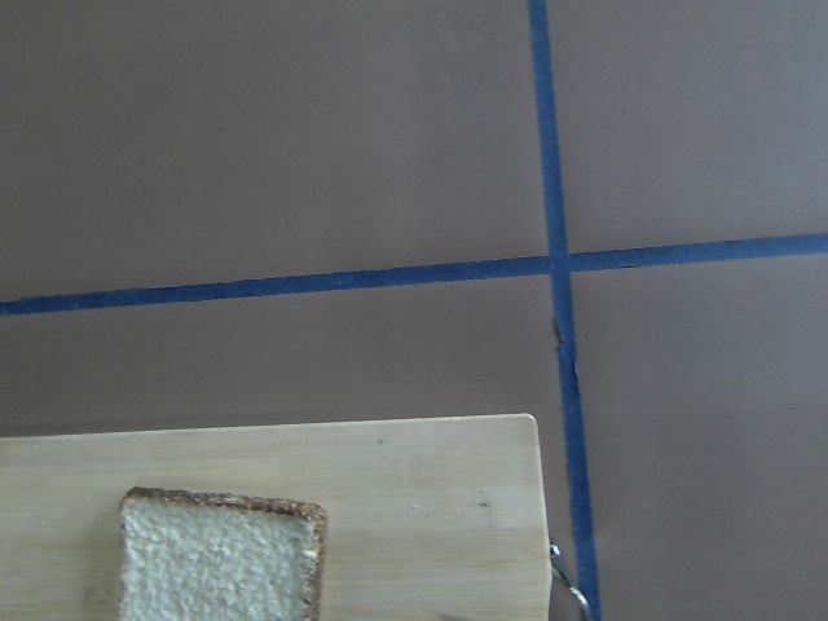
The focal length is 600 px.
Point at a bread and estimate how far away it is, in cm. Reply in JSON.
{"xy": [216, 556], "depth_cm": 32.2}
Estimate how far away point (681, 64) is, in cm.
33.1
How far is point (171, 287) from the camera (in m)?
0.360
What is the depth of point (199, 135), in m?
0.368
